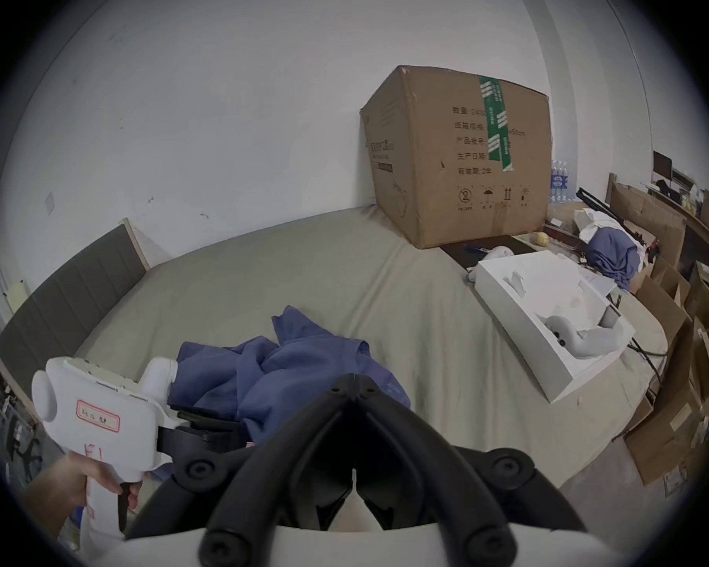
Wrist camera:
Input: Estimate the extra distance from the camera to the surface at (265, 131) compared with the surface at (446, 103).
Output: 46.1 centimetres
Input: I wonder if the surface at (215, 345) is further away from the camera than the surface at (332, 160). Reply YES or NO.
Output: NO
Input: delta depth the surface at (234, 226) vs the surface at (263, 293)?
Output: 55.2 centimetres
